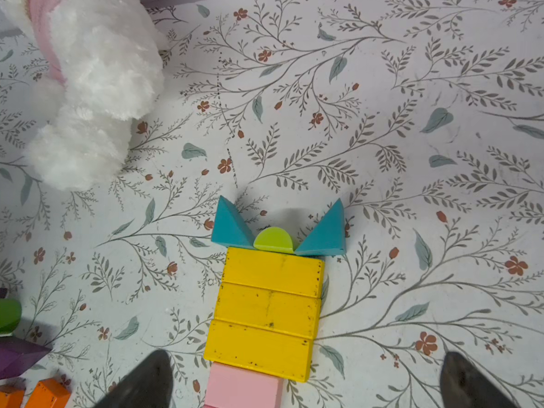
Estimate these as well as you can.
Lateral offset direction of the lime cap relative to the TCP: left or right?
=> left
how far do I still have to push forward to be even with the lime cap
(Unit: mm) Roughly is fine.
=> 157 mm
